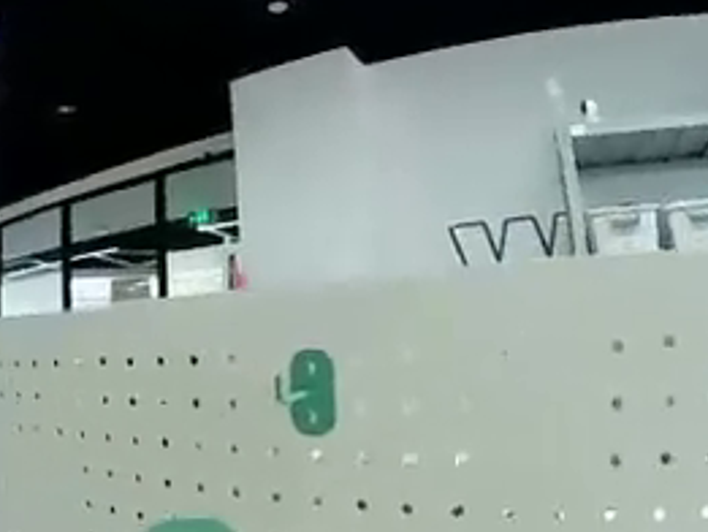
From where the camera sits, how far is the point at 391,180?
292.1 centimetres

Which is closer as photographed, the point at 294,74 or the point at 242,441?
the point at 242,441

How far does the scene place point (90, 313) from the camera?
1.171 feet

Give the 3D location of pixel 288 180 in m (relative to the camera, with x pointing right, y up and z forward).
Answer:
(-0.331, 0.450, 3.000)

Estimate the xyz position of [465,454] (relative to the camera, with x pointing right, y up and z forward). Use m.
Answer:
(0.057, -0.087, 0.263)

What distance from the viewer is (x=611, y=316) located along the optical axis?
246 mm

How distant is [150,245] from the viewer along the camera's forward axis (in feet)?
13.58

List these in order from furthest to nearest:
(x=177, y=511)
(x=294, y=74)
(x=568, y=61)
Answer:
(x=294, y=74)
(x=568, y=61)
(x=177, y=511)

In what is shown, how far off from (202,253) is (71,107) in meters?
1.40

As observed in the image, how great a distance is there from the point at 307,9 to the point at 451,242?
1368mm

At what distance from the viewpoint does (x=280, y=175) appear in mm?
3015

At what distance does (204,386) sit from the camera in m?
0.32

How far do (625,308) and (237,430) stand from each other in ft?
0.71

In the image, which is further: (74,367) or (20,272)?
(20,272)

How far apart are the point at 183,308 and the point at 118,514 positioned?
0.15m

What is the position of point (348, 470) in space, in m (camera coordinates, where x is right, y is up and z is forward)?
(0.000, -0.104, 0.283)

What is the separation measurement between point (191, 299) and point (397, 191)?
2.63 metres

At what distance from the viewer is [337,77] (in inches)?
117.52

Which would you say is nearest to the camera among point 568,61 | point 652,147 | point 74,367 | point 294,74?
point 74,367

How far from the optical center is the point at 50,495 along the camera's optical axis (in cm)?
36.3

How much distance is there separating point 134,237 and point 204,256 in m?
0.67

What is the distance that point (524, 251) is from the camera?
8.785 feet

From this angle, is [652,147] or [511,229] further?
[511,229]
